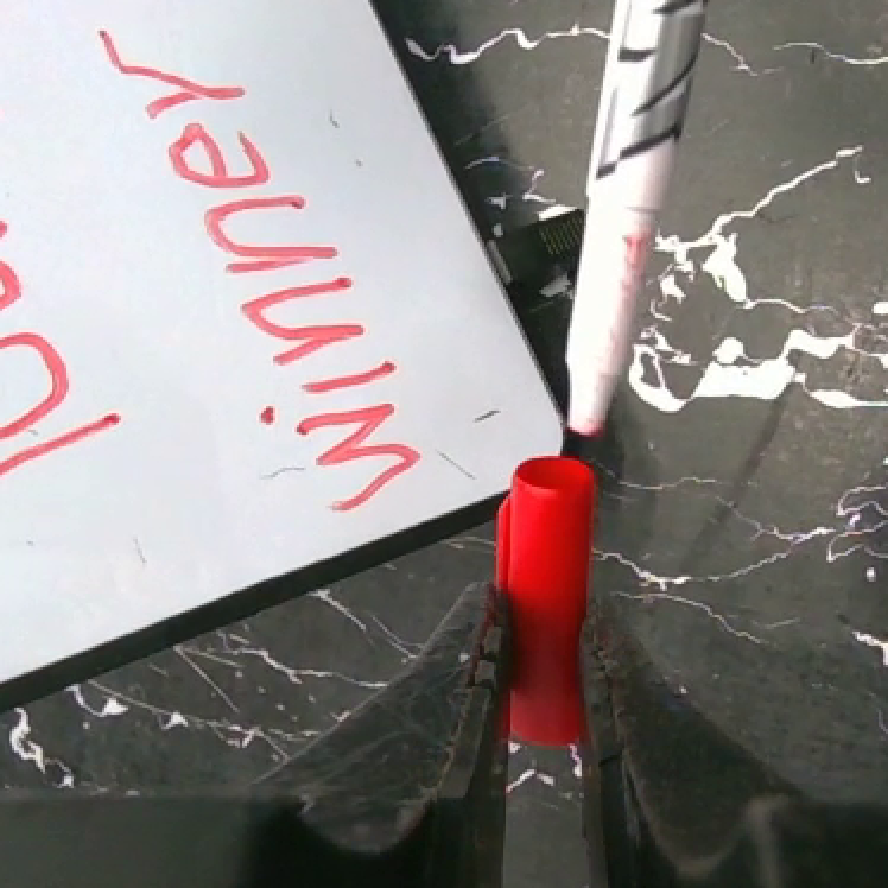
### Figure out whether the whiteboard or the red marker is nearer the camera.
red marker

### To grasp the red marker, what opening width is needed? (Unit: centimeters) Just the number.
1.0

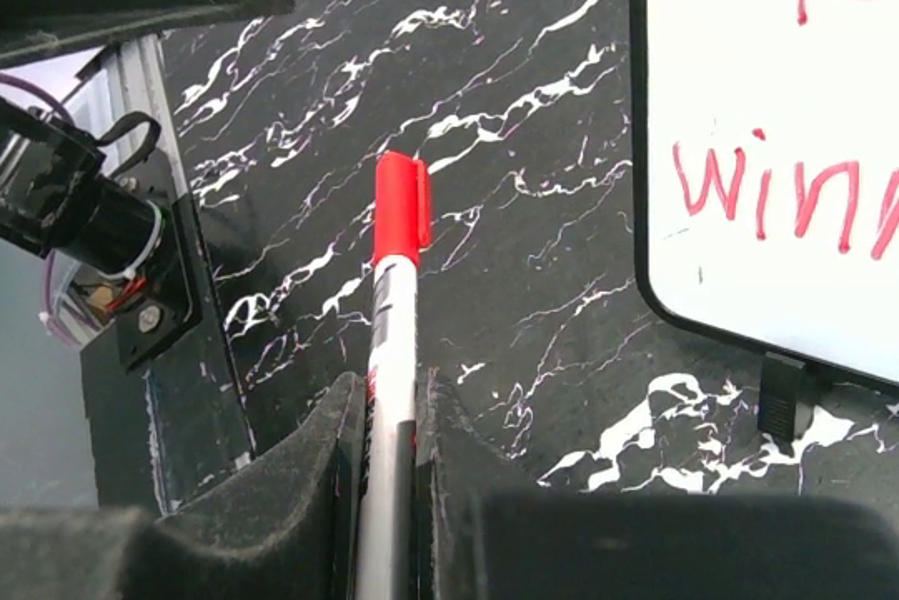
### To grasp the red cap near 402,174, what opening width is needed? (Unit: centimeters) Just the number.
1.4

